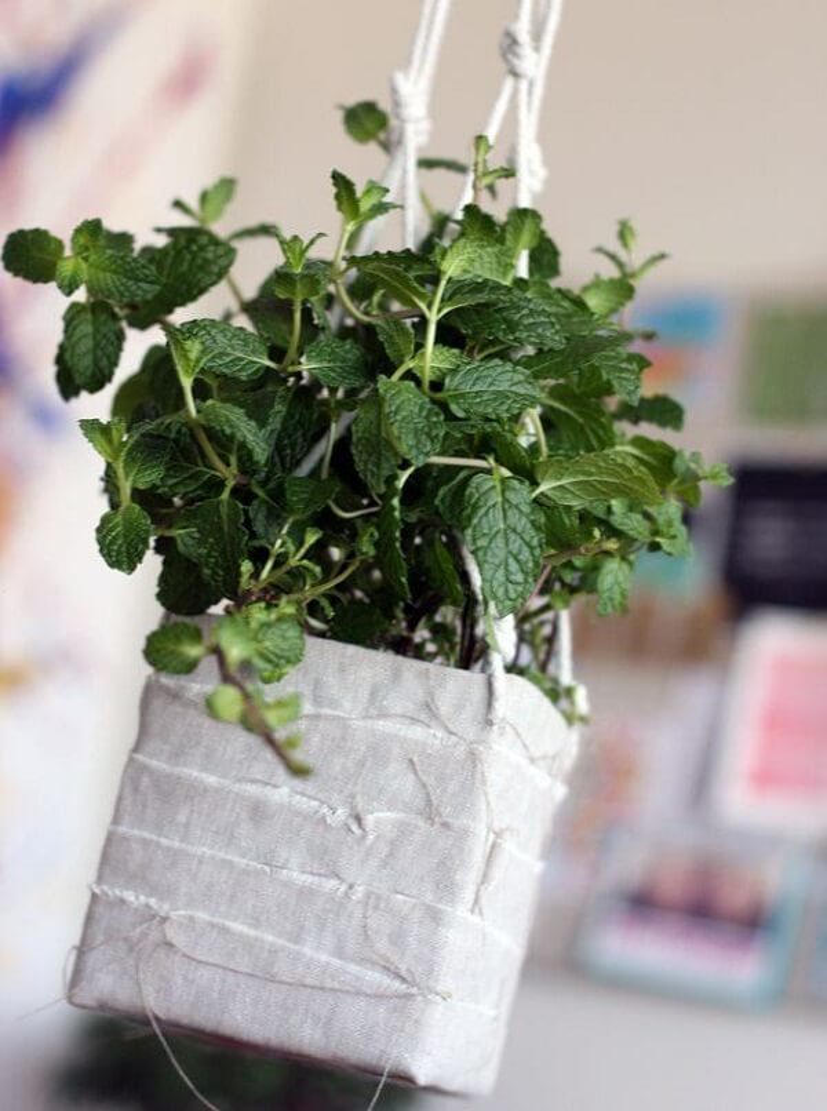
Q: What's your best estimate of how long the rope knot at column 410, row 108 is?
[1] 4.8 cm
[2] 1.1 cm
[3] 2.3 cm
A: 3
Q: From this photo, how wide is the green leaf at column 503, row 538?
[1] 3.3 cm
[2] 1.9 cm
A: 2
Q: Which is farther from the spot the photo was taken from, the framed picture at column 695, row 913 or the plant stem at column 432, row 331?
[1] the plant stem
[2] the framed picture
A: 2
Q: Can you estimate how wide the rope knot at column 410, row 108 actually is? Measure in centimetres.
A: 1.0 cm.
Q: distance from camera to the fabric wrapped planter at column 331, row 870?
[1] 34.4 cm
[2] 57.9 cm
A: 2
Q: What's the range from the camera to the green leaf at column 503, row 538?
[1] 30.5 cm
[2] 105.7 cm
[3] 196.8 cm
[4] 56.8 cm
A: 4
